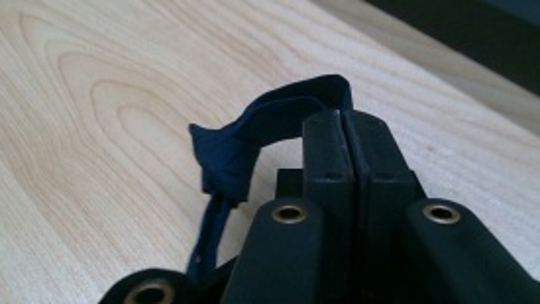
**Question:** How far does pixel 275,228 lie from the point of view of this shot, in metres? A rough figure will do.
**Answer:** It's about 0.07 meters away.

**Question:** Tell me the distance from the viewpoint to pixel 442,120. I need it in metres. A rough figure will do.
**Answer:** Its depth is about 0.14 meters.

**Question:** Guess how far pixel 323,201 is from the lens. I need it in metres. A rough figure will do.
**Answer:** I'd estimate 0.08 meters.

